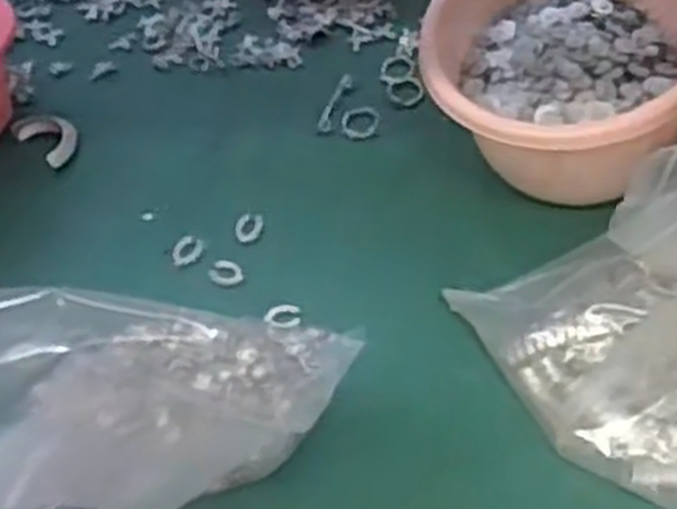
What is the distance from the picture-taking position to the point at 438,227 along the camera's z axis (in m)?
0.528

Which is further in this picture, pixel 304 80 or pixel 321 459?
pixel 304 80

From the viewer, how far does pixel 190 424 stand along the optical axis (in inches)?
17.90

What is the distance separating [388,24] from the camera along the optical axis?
620mm

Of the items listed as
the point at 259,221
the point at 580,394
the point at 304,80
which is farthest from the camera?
the point at 304,80

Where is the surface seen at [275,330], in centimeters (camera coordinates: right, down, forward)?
(-2.9, 3.6, 47.9)

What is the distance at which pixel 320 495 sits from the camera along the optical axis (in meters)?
0.445

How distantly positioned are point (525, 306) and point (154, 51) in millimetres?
305

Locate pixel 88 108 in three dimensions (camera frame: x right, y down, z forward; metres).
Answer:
(-0.150, -0.089, 0.621)

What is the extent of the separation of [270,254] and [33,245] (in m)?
0.132

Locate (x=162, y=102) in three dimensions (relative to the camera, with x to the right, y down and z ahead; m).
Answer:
(-0.104, -0.091, 0.612)

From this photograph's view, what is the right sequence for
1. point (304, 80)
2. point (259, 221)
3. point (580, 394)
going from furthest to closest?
point (304, 80) → point (259, 221) → point (580, 394)

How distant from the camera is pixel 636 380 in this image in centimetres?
41.2

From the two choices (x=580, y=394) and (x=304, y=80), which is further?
(x=304, y=80)

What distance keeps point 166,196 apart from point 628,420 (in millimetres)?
291

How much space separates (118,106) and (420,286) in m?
0.229

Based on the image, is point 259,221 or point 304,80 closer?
point 259,221

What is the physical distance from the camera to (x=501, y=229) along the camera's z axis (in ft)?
1.702

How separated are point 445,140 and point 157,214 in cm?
16.6

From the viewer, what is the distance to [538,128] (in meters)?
0.469

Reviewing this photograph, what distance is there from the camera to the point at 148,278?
1.751ft

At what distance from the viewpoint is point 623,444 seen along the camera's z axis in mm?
411

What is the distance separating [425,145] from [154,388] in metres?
0.203
